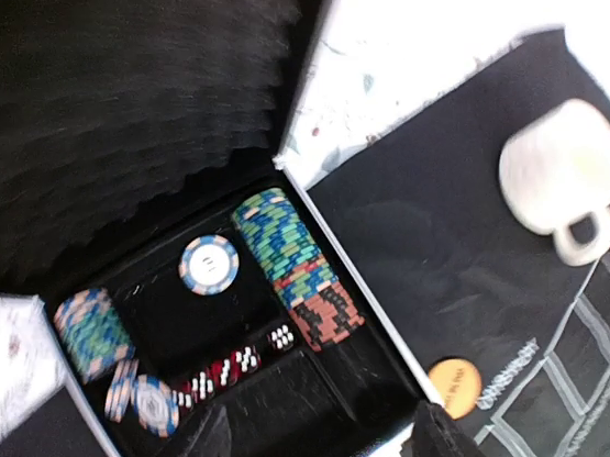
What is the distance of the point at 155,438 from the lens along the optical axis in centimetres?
21.0

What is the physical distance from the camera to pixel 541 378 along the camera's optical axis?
10.63 inches

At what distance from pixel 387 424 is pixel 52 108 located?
253mm

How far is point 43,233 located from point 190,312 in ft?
0.362

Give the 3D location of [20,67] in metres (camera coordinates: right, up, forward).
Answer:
(-0.080, 0.045, 0.077)

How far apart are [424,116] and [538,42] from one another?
0.846 ft

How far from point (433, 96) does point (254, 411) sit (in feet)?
1.038

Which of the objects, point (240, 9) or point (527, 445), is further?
point (527, 445)

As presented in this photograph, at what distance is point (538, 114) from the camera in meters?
0.353

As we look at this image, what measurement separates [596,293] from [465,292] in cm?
17.3

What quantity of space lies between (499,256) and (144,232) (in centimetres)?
28.2

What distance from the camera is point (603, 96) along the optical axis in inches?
15.50

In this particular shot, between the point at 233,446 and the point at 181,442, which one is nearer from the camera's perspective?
the point at 181,442

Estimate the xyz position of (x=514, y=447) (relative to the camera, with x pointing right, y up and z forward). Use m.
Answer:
(0.180, -0.190, 0.250)

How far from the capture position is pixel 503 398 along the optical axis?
26.1 centimetres

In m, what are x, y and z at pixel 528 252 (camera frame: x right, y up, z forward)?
(0.205, -0.022, 0.302)

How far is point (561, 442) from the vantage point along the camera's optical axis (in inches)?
10.03

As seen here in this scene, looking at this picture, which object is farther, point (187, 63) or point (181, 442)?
point (187, 63)

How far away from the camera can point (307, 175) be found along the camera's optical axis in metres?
0.294

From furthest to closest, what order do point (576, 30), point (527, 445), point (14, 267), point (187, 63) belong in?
point (576, 30)
point (527, 445)
point (14, 267)
point (187, 63)

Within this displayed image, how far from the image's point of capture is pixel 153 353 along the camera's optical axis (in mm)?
226

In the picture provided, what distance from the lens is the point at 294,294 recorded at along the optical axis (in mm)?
227

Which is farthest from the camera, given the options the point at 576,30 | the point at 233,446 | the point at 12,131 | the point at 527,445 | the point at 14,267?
the point at 576,30
